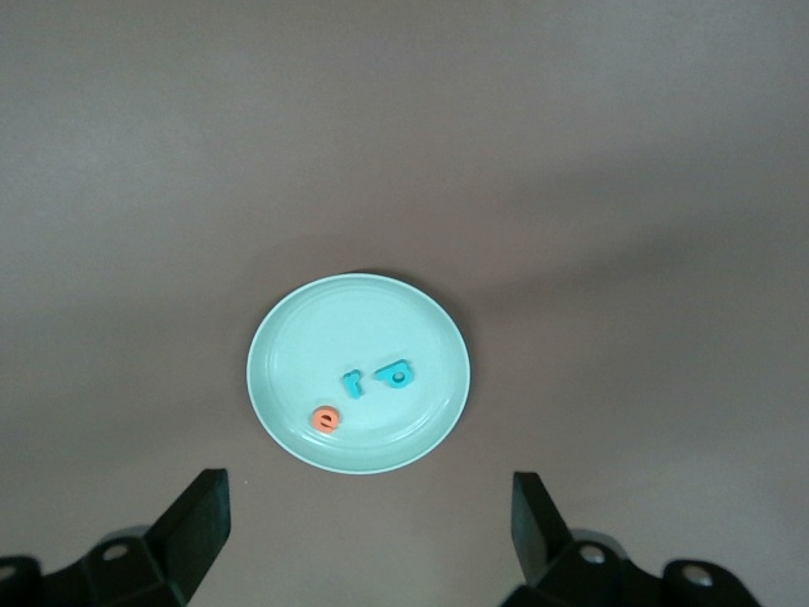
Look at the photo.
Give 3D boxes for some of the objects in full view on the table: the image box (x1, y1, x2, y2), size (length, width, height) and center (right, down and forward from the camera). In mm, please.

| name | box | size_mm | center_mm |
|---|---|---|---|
| turquoise plate | [248, 273, 470, 474] | [193, 191, 17] | [-41, 68, 452] |

